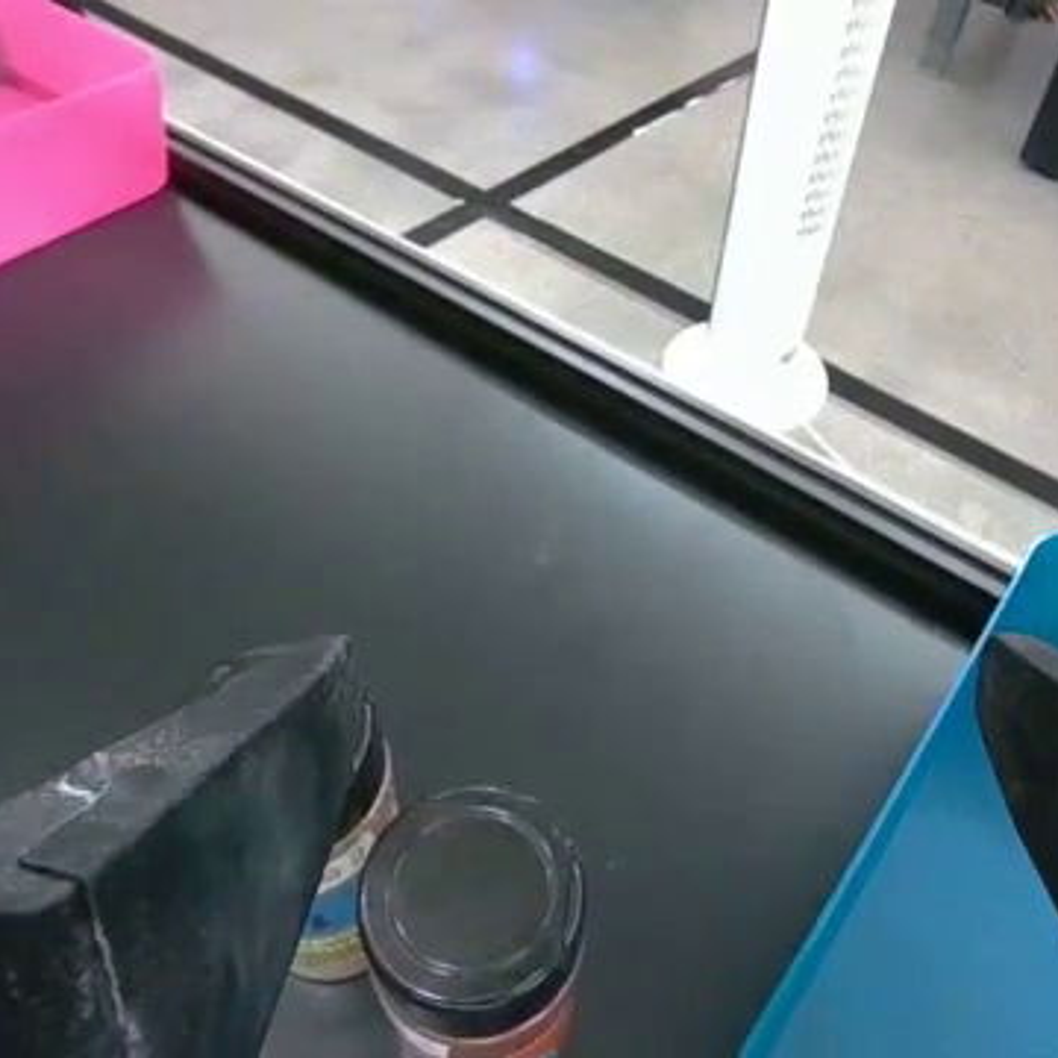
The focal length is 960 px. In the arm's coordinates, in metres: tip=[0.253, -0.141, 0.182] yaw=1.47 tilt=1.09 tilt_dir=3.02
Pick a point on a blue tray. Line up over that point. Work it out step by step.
Blue tray: at (959, 889)
Where the gripper would land: below the picture
Error right in the picture: about 0.109 m
Error up in the picture: about 0.053 m
Picture right, in the arm's axes = (cos(yaw), sin(yaw)) = (cos(1.47), sin(1.47)) = (0.101, 0.995)
Picture up, in the arm's axes = (-sin(yaw), cos(yaw)) = (-0.995, 0.101)
Move = error right * picture right + error up * picture up = 0.109 * (0.101, 0.995) + 0.053 * (-0.995, 0.101) = (-0.042, 0.114) m
Goal = tip + move = (0.253, -0.141) + (-0.042, 0.114) = (0.211, -0.027) m
Length of the move = sqrt((-0.042)^2 + 0.114^2) = 0.121 m
Lined up before moving (within 0.02 m)? 0.121 >= 0.02, so no
